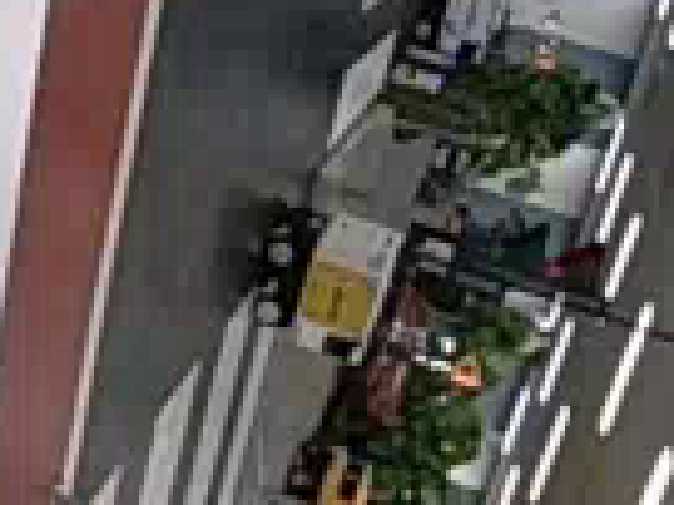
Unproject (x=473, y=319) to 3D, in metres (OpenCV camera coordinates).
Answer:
(1.708, 0.834, 13.712)

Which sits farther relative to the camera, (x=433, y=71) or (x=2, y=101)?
(x=433, y=71)

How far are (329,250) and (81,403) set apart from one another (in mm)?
2322

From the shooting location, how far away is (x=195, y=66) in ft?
12.303

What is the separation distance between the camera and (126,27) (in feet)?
9.937

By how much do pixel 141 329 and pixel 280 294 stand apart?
1.948 metres

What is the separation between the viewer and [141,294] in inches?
156.46

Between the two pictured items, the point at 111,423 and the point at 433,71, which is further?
the point at 433,71

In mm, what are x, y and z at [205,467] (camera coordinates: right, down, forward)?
(-727, 1180, 5943)

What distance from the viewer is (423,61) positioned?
30.010 feet

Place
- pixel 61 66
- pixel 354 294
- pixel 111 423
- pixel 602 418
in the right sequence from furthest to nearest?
pixel 602 418, pixel 354 294, pixel 111 423, pixel 61 66

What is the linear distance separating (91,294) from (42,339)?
1.050 feet

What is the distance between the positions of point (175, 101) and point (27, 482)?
135.3cm

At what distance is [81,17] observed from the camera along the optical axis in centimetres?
271.8

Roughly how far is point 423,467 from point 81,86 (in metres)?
8.094

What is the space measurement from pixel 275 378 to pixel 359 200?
5.038 ft

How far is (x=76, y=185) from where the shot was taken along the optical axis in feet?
9.956

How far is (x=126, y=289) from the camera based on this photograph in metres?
3.774

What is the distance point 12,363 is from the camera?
300.3 centimetres

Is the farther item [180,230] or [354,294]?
[354,294]

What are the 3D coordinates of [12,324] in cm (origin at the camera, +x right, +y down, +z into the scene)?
(-88.8, 19.5, 291.7)

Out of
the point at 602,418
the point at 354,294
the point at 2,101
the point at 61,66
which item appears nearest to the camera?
the point at 2,101

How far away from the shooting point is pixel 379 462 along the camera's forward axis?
1027.0cm
